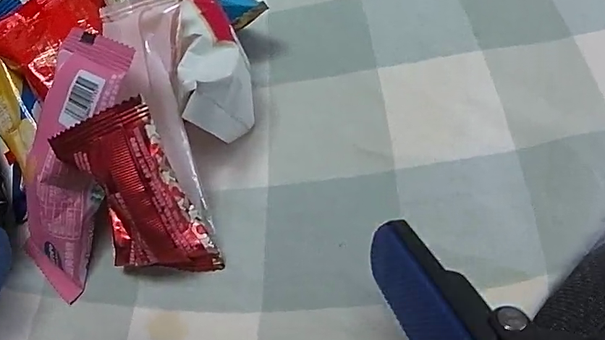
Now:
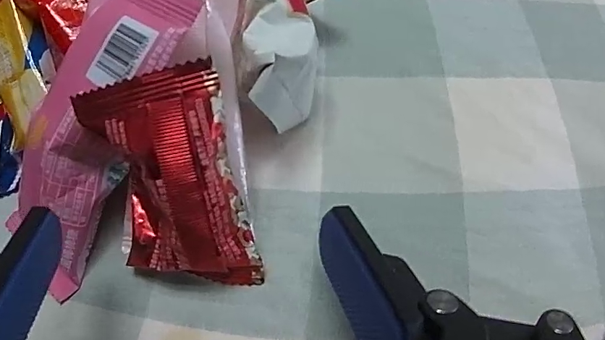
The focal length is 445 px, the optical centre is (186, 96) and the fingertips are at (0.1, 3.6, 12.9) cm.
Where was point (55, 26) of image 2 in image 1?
[37, 82]
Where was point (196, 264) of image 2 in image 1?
[161, 257]
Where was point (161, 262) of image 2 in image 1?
[137, 259]
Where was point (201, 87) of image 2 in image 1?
[136, 119]
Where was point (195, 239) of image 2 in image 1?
[154, 236]
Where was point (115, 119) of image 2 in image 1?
[80, 151]
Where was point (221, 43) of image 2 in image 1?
[160, 77]
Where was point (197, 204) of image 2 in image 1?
[149, 208]
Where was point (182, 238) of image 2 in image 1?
[144, 237]
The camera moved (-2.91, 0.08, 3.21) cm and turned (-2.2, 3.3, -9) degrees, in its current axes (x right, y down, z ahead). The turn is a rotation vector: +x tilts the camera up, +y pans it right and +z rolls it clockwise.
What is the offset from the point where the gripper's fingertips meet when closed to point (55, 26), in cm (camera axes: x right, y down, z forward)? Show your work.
In image 1: (37, 82)
Lens distortion: small
Corrected for the turn = (37, 82) rotated by (2.2, -3.3, 9) degrees = (13, 39)
Disparity in x = 13 - 55 = -42 px
Pixels from centre = 13 - 186 = -173 px
Depth = (focal length * move right - pixels from centre * move ahead) / disparity = (445 * (-2.91) - (-173) * 3.21) / (-42) = (-1294.95 - (-555.33)) / (-42) = -739.62 / (-42) = 17.6 cm
Right of the camera: about -5.4 cm
Down from the camera: about -2.9 cm
Offset = (right, down, depth) - fingertips = (-5.4, -2.9, 17.6) - (0.1, 3.6, 12.9) = (-5.5, -6.5, 4.7) cm
Would closing now pinch that exact spot? no
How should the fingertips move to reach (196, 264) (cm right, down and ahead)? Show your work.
In image 1: (161, 257)
Lens distortion: small
Corrected for the turn = (161, 257) rotated by (2.2, -3.3, 9) degrees = (112, 231)
Disparity in x = 112 - 196 = -84 px
Pixels from centre = 112 - 186 = -74 px
Depth = (focal length * move right - pixels from centre * move ahead) / disparity = (445 * (-2.91) - (-74) * 3.21) / (-84) = (-1294.95 - (-237.54)) / (-84) = -1057.41 / (-84) = 12.6 cm
Right of the camera: about 0.3 cm
Down from the camera: about 5.0 cm
Offset = (right, down, depth) - fingertips = (0.3, 5.0, 12.6) - (0.1, 3.6, 12.9) = (0.2, 1.4, -0.3) cm
Would closing now pinch that exact spot? maybe
